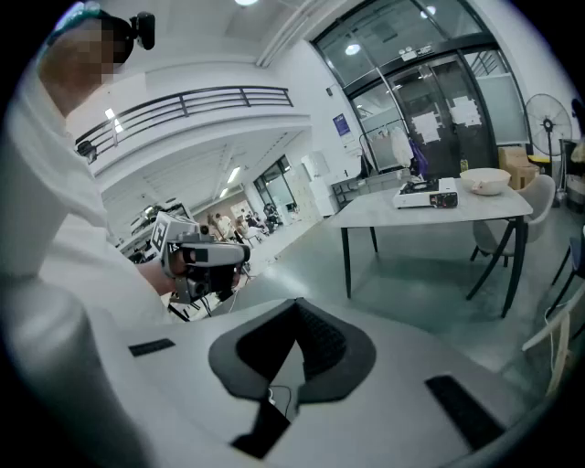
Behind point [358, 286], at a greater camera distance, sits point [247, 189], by 4.12m.
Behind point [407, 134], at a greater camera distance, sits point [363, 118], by 0.46m.
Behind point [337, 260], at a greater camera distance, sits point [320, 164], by 1.44m.
